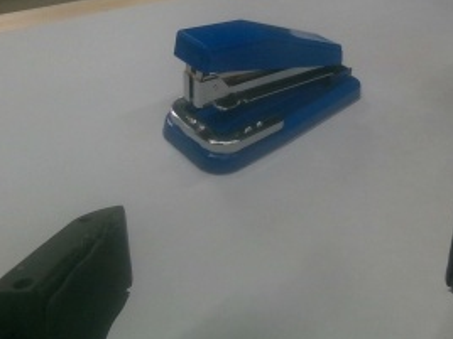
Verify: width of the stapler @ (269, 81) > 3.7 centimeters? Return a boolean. true
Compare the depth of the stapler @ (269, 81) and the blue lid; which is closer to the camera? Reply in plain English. Closer: the blue lid
